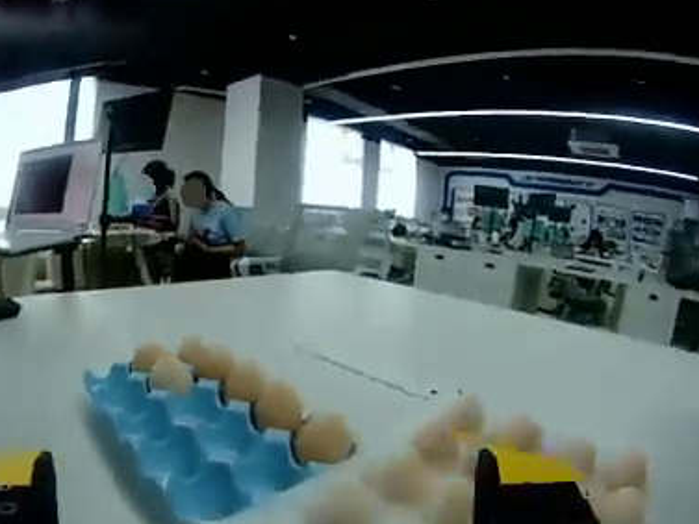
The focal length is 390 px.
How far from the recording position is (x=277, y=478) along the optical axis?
0.227 m

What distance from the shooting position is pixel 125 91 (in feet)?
13.074

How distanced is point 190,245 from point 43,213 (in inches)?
61.68

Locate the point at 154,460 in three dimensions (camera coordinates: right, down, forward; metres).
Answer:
(-0.122, 0.132, 0.209)

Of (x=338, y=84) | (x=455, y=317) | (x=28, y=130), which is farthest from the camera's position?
(x=338, y=84)

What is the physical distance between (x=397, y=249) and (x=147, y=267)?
6.219ft

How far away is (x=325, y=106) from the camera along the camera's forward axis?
5423 mm

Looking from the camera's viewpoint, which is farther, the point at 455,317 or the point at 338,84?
the point at 338,84

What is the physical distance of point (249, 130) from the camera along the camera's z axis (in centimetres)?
435.0

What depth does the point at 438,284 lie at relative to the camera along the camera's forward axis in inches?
110.47

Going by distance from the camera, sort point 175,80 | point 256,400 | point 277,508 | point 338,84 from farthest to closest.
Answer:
1. point 338,84
2. point 175,80
3. point 256,400
4. point 277,508

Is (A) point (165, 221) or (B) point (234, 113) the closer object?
(A) point (165, 221)

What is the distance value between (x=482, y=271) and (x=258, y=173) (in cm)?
288.6

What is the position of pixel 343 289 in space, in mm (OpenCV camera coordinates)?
(-13, 70, 990)

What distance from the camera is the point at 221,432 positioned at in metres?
0.257

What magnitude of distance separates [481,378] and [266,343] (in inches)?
12.34

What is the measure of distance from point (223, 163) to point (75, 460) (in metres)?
4.814

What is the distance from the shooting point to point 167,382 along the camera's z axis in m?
0.297

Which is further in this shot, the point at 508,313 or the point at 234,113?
the point at 234,113

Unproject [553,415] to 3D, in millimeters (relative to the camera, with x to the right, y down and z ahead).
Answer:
(252, 175, 396)

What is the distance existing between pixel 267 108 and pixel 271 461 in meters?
4.653

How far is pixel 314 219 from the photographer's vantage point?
7.472 ft

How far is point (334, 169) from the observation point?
18.373ft
